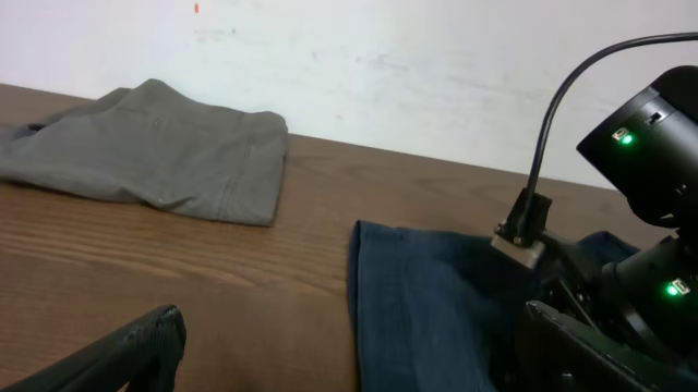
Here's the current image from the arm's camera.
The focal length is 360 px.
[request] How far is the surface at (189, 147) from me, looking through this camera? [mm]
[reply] 437 millimetres.
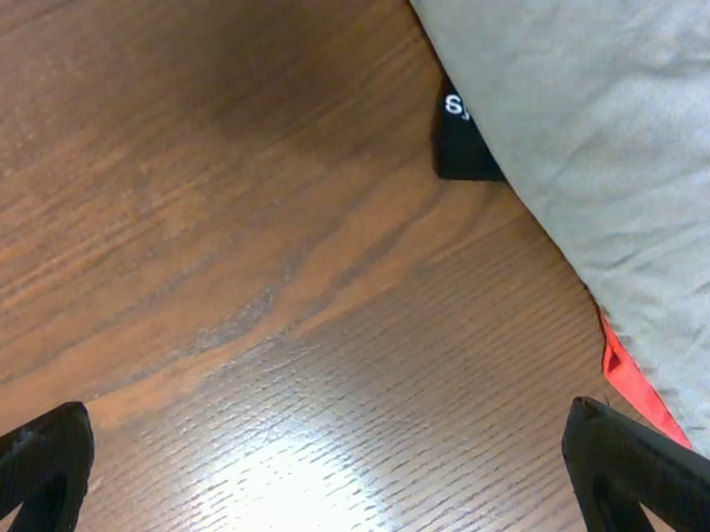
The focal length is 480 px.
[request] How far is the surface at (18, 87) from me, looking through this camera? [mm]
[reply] 214 millimetres.
